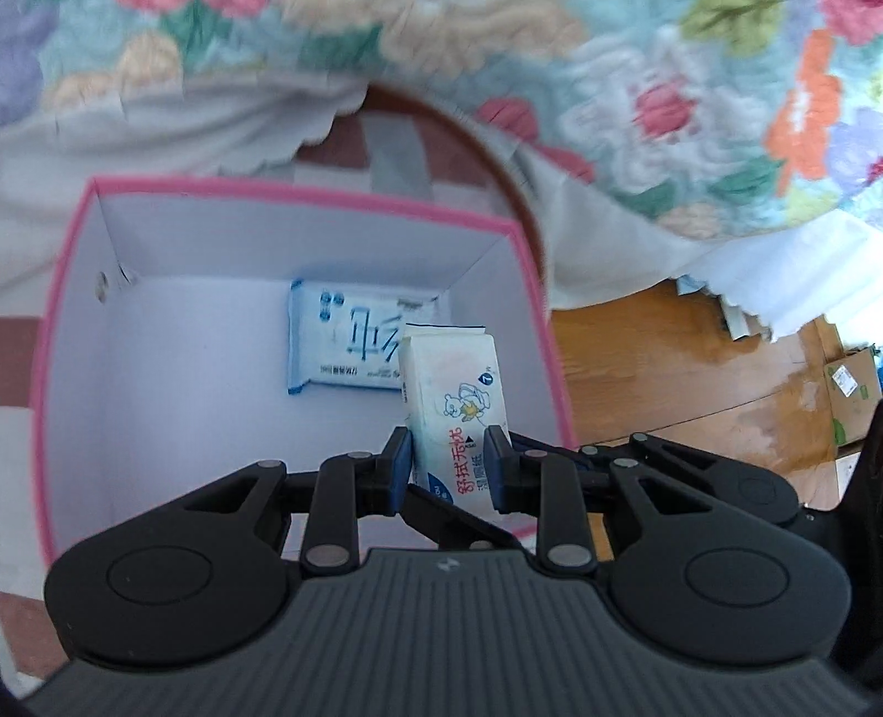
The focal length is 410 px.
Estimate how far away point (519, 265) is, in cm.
28.1
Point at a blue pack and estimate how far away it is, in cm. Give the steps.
Position in the image: (354, 342)
Edge pixels: (363, 388), (364, 285)
Span in pixels = √((364 - 363)² + (388 - 285)²) = 103 px
Real span ≈ 7.7 cm
Depth = focal length × real span / span in pixels = 410 × 7.7 / 103 = 30.7 cm
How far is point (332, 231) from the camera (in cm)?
25.3
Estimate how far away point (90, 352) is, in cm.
18.0
